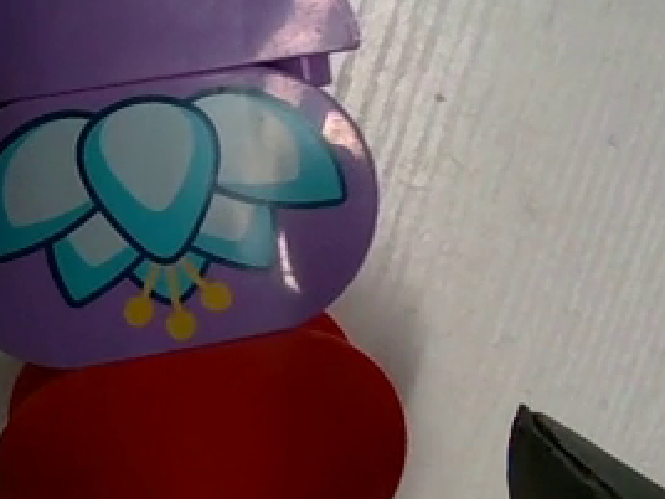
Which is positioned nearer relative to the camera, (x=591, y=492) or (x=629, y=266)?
(x=591, y=492)

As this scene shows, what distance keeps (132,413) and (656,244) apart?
0.106 metres

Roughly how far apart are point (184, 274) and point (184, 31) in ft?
0.108

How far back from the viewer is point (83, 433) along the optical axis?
13.7 cm

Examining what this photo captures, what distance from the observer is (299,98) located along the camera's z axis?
5.39 inches

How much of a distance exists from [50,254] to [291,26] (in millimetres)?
45

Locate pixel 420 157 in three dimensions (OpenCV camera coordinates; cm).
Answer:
(1.5, -1.6, 17.5)

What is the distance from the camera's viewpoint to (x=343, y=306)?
0.579 ft

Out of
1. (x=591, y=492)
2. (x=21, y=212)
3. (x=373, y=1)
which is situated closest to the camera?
(x=591, y=492)

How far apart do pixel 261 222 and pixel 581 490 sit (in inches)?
2.22

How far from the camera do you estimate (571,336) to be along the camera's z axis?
7.41 inches

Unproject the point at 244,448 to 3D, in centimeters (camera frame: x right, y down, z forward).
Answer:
(-1.3, 3.0, 14.3)

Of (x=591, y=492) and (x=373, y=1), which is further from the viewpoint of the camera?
(x=373, y=1)

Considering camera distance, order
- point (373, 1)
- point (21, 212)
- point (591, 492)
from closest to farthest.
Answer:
1. point (591, 492)
2. point (21, 212)
3. point (373, 1)

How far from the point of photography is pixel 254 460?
0.144 meters

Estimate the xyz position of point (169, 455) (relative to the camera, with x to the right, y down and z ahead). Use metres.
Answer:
(-0.024, 0.030, 0.141)

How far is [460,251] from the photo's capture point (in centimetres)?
18.0

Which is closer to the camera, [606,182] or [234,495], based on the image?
[234,495]

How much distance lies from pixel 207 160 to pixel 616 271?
0.091m

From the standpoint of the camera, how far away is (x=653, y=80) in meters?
0.183

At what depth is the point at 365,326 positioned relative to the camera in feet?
0.585

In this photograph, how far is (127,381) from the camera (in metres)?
0.138
